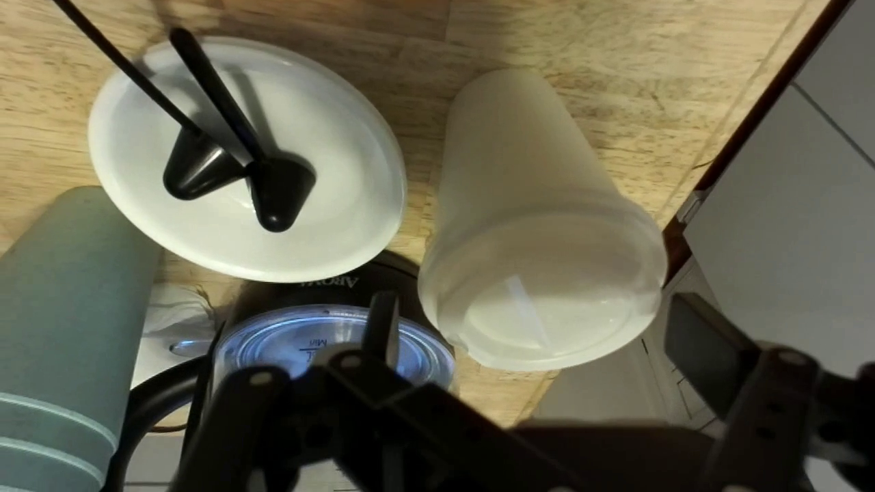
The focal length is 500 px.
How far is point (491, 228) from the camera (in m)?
0.15
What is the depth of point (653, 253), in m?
0.15
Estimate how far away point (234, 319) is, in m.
0.30
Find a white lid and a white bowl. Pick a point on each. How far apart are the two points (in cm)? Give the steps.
White lid: pixel (542, 288), depth ≈ 14.5 cm
White bowl: pixel (305, 108), depth ≈ 23.9 cm
Gap across the image ≈ 12.3 cm
Depth gap = 23.9 - 14.5 = 9.4 cm
Distance = sqrt(gap across the image^2 + depth gap^2) = sqrt(12.3^2 + 9.4^2) = 15.5 cm
